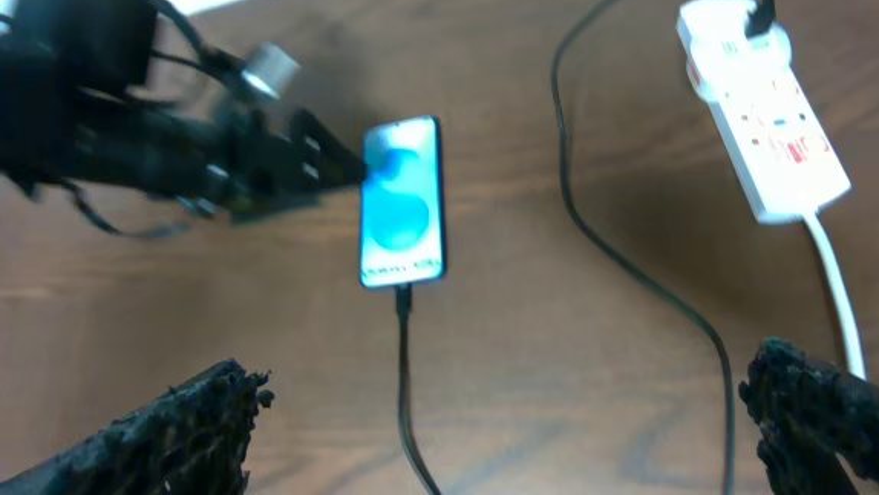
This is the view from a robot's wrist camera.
Q1. Tell me the sideways distance I'd have to cover to line up with the white adapter near (743, 80).
A1. Right: 19.0 cm

Q2. Compute the up-down displacement of the white adapter near (743, 80) from the gripper's pointing axis in the tool frame.
A2. Up: 1.1 cm

Q3. left shift needed to align gripper with the phone?
A3. Yes

Q4. How much reach is still needed along the approach axis to get level with the white adapter near (743, 80)?
A4. 30.6 cm

